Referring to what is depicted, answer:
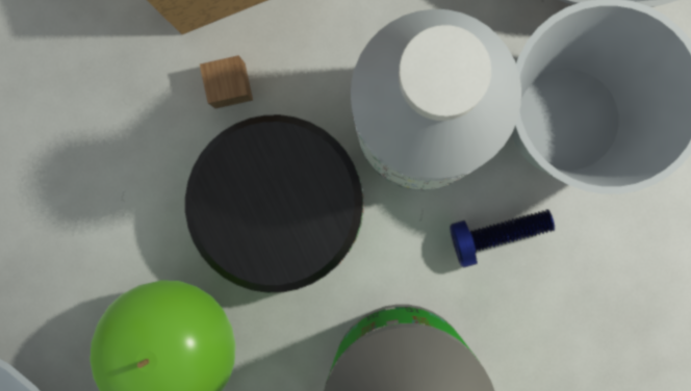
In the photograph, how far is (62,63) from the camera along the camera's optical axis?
0.45 metres

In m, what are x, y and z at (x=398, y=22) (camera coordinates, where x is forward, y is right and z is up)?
(0.326, 0.020, 0.066)

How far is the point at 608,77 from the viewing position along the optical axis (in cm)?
42.2

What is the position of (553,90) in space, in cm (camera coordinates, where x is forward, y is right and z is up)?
(43.1, 10.5, 5.3)

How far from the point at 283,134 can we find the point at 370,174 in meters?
0.06

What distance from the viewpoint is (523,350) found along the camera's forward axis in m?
0.43

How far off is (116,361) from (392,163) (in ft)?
0.51

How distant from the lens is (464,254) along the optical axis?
0.41 meters

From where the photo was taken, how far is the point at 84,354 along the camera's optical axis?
44.0 cm

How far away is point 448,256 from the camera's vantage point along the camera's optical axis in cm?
43.4

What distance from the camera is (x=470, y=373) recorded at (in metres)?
0.32

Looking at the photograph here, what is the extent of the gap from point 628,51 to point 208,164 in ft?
0.66

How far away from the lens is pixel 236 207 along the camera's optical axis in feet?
1.33

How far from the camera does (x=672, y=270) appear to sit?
1.410ft

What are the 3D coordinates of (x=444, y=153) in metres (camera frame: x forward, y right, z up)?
(0.314, 0.036, 0.015)

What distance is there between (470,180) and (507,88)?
0.406 ft
